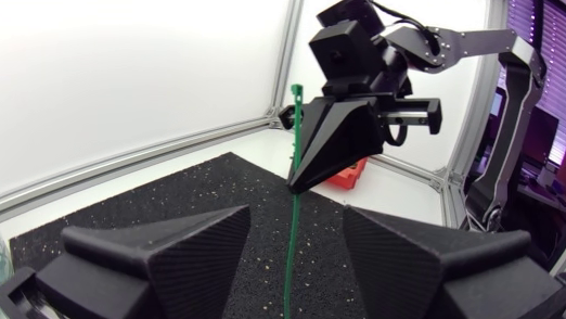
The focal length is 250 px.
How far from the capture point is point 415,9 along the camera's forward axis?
0.62m

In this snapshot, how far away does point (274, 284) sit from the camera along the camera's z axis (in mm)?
311

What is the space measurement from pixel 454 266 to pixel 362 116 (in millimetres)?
155

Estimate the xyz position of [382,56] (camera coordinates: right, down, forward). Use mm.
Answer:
(103, -106, 225)

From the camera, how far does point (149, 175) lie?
1.665 feet

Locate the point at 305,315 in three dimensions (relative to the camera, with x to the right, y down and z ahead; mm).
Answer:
(26, 200, 270)

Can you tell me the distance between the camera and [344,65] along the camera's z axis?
0.20 m

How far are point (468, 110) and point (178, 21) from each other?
0.88 m

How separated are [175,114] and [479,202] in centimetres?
73.5

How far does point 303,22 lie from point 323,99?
2.581ft

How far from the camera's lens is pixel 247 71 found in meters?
0.80

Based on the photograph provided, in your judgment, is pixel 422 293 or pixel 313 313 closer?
pixel 422 293

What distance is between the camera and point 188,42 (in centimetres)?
55.1

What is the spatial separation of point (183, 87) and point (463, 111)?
0.86 meters

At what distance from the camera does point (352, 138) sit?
0.611 feet

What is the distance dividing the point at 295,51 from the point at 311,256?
0.78 m

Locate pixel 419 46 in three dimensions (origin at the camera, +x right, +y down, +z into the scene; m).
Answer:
(0.156, -0.129, 0.229)

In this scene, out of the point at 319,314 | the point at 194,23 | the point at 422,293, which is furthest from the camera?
the point at 194,23

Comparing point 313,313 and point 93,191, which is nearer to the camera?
point 313,313

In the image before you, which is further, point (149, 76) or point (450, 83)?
point (450, 83)

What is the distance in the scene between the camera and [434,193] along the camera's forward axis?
680 mm

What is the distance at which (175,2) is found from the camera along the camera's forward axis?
46.0 centimetres

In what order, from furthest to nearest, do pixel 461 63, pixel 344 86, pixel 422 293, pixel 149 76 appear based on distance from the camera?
pixel 461 63, pixel 149 76, pixel 344 86, pixel 422 293
